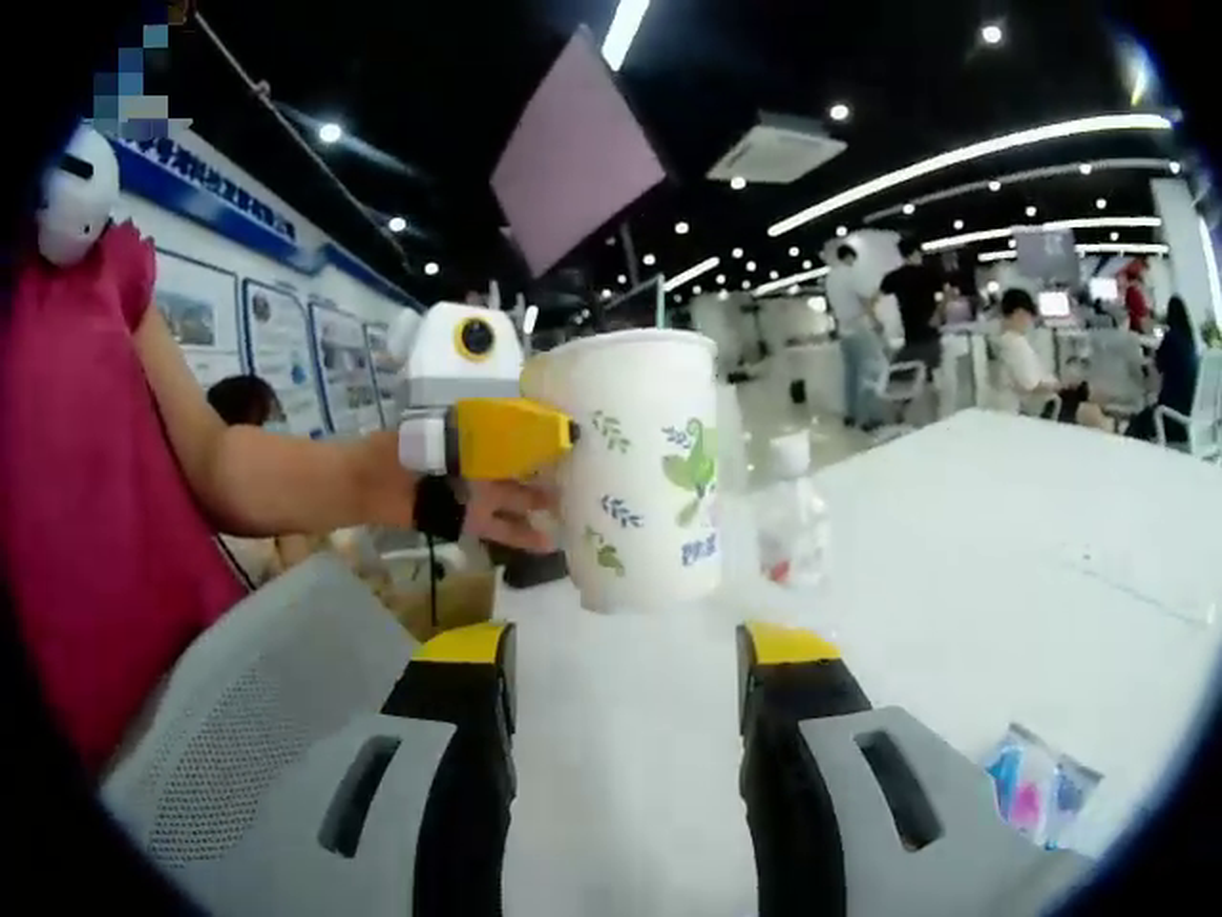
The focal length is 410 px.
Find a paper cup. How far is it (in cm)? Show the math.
Pixel: (638, 390)
Edges: (617, 333), (625, 608)
Size in the image = √((625 − 617)² + (608 − 333)²) = 275 px
Physical size ≈ 8.0 cm
Depth = focal length × physical size ÷ size in the image = 410 × 8.0 ÷ 275 = 11.9 cm
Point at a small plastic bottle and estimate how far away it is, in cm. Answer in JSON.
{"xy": [791, 520], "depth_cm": 28.4}
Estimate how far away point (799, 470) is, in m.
0.280
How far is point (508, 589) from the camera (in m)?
0.501
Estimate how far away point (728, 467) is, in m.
2.121
